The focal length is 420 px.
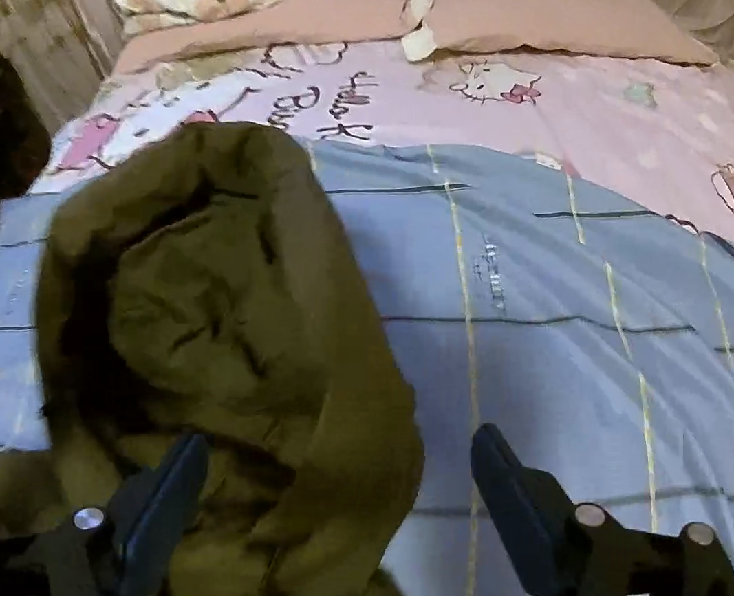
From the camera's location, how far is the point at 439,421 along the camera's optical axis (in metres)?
0.322

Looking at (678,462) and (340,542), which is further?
(678,462)

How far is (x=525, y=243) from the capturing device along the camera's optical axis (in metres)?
0.404

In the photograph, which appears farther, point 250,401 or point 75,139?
point 75,139

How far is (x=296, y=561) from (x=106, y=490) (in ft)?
0.486

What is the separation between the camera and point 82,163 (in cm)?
60.1

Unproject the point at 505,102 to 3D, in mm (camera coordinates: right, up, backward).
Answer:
(209, 294, -563)

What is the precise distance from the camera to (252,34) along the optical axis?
717 millimetres

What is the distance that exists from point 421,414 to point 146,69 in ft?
2.974

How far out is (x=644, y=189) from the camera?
1.450 feet

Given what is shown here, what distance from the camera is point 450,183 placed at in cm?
45.2

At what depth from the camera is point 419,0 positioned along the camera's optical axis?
2.302 feet

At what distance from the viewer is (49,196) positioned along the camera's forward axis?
557mm

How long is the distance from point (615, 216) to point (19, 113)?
185.5 cm

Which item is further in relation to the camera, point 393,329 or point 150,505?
point 393,329

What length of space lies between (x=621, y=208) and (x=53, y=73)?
1602 millimetres

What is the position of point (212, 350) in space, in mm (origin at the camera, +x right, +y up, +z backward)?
(-96, -33, -252)
